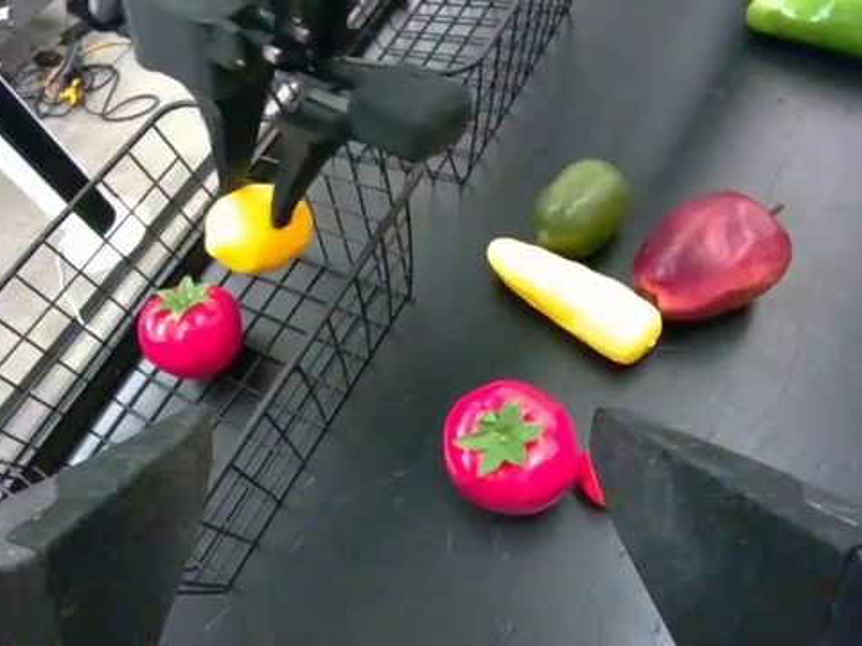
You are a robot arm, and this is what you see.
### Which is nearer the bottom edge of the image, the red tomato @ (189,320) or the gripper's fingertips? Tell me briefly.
The gripper's fingertips are closer to the bottom edge than the red tomato @ (189,320).

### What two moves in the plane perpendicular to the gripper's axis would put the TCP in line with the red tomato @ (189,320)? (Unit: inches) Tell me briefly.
Move 4.7 inches left and 2.8 inches down.

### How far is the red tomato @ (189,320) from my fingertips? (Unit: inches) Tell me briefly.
That's about 11.9 inches.

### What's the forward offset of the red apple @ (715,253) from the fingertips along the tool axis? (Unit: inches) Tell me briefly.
About 8.4 inches, forward only.

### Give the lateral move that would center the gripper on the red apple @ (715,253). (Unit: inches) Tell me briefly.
Estimate: 7.4 inches right.

